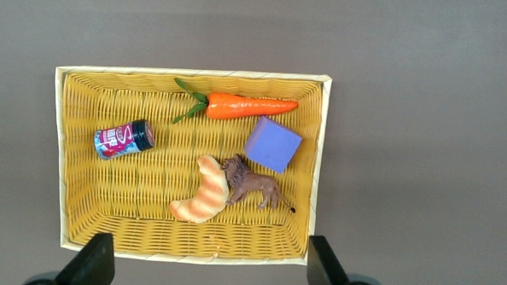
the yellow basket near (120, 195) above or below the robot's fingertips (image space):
above
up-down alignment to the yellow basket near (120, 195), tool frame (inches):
4.3 down
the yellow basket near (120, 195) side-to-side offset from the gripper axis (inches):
7.1 left
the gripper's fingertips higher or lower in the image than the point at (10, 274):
higher
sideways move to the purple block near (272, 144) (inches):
2.6 right
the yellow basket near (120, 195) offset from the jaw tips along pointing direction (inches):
15.1
